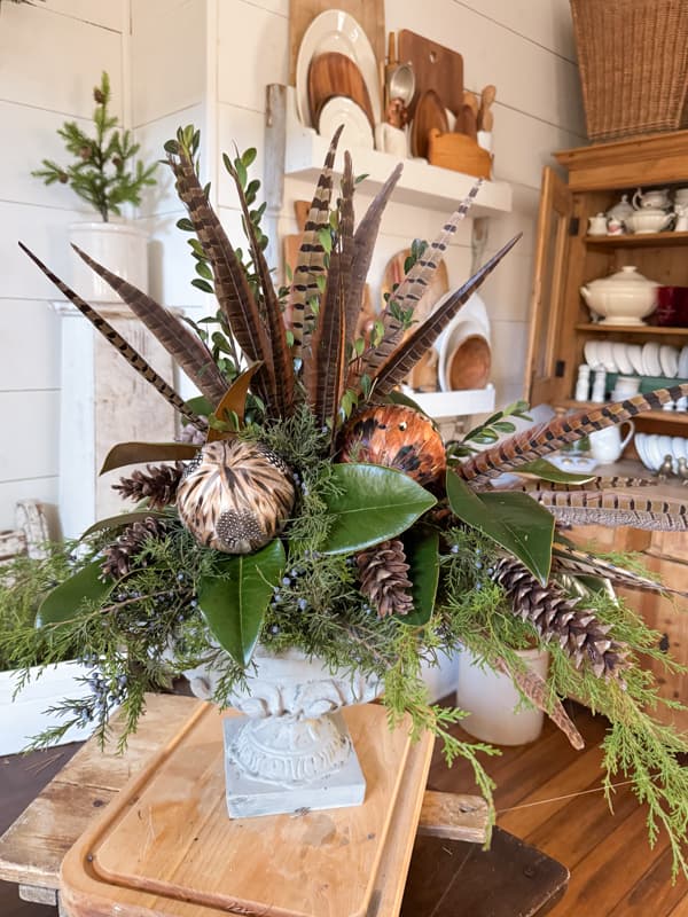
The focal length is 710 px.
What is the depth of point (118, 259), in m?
1.702
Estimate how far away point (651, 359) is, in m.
2.432
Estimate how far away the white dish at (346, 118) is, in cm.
183.5
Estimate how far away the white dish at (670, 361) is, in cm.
238.9
